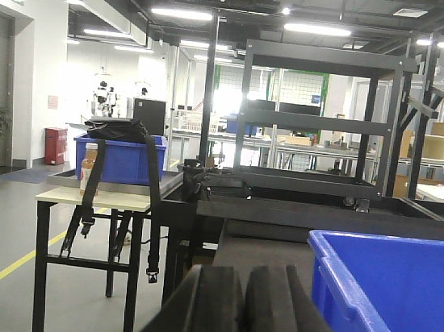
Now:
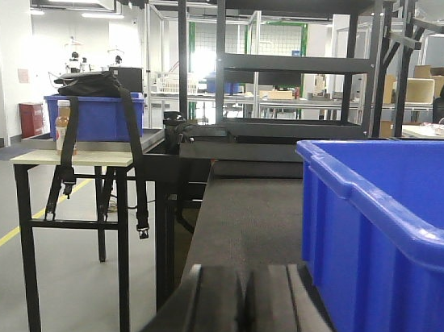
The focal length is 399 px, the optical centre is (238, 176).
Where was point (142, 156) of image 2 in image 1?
[159, 202]
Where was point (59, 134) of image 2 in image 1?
[83, 175]
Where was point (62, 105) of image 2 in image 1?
[90, 148]
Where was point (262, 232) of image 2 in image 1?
hidden
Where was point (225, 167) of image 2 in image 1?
[239, 225]
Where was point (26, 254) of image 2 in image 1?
[37, 287]
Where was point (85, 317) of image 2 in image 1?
out of view
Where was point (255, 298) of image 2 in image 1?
on the gripper
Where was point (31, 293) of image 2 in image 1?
[38, 327]
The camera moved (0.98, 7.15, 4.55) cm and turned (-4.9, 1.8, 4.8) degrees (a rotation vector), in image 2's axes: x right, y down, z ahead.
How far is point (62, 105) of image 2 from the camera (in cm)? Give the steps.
Same point in image 1: (90, 148)
Lens distortion: small
Corrected for the turn = (90, 148) rotated by (4.9, -1.8, -4.8) degrees = (71, 126)
Disparity in y = 126 - 105 = 21 px
Pixels from centre = 126 - 176 = -50 px
Depth = (focal length · move down - pixels from centre · move ahead) / disparity = (399 · 7.15 - (-50) · 4.55) / 21 = (2852.85 - (-227.5)) / 21 = 3080.35 / 21 = 146.7 cm
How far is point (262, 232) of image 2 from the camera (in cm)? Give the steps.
Same point in image 1: hidden, so can't triangulate
Estimated depth ≈ 66.1 cm
